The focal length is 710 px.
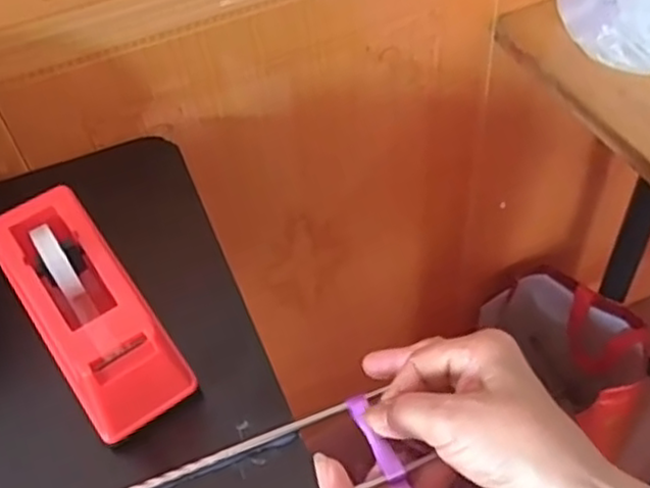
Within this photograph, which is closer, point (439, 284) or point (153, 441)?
point (153, 441)

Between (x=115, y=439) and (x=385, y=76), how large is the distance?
1.432 ft

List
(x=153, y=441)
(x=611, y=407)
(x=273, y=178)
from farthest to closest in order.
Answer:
1. (x=611, y=407)
2. (x=273, y=178)
3. (x=153, y=441)

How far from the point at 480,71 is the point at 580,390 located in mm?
621

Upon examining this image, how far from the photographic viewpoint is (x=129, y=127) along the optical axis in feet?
1.994

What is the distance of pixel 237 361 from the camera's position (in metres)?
0.442

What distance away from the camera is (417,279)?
0.942m

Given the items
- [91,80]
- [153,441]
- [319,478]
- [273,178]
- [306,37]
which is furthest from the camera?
[273,178]

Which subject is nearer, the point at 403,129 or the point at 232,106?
the point at 232,106

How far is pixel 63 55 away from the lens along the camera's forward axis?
1.770 feet

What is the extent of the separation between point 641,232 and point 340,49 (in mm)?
510

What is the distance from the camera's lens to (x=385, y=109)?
71.7 cm

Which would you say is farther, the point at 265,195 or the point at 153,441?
the point at 265,195

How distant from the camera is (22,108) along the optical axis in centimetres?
55.6

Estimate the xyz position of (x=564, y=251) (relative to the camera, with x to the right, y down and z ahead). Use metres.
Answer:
(0.346, 0.011, 1.023)

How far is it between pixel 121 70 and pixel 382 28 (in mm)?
238

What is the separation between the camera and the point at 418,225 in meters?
0.876

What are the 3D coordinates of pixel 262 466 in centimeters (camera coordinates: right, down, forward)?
(-3.5, 12.3, 39.2)

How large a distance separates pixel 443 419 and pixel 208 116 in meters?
0.398

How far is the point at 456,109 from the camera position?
763 millimetres

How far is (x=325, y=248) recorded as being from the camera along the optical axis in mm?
825

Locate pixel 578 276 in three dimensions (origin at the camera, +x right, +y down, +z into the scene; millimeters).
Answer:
(367, 47, 1028)

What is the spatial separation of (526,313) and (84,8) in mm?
878
